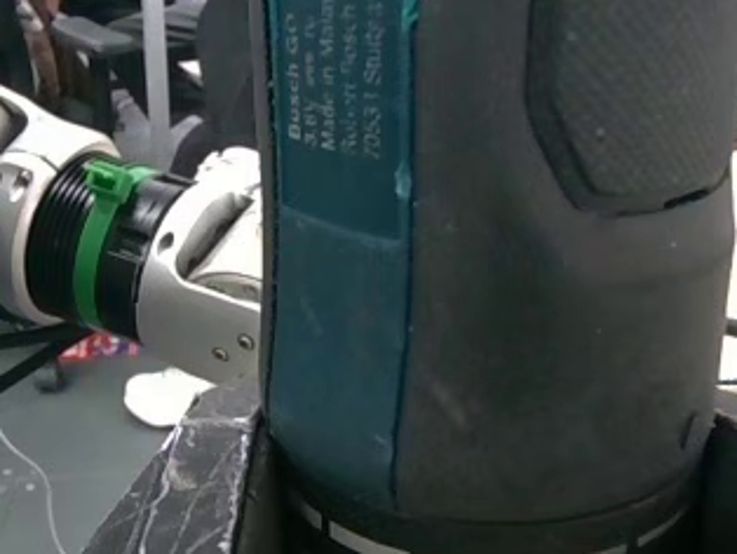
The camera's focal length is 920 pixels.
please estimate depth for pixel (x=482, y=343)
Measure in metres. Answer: 0.064 m
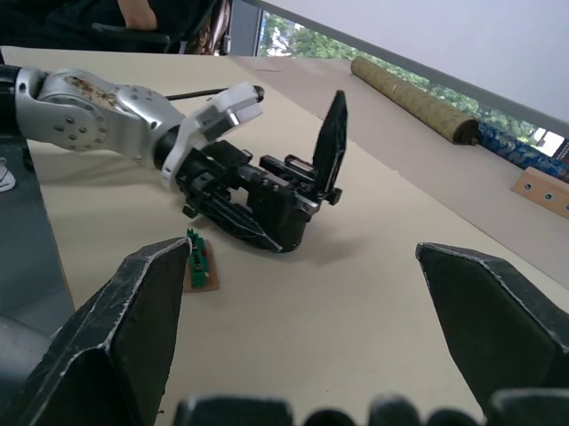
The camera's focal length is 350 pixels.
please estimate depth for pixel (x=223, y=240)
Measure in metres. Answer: 0.289 m
